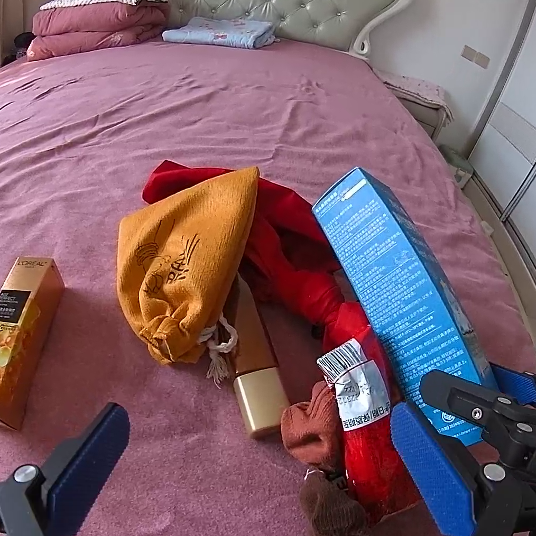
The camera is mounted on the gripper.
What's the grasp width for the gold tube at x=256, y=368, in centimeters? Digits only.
2.6
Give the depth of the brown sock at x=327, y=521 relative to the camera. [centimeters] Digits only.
11.6
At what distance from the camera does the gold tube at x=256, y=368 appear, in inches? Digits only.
7.6
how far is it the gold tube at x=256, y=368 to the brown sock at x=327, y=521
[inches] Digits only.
3.9
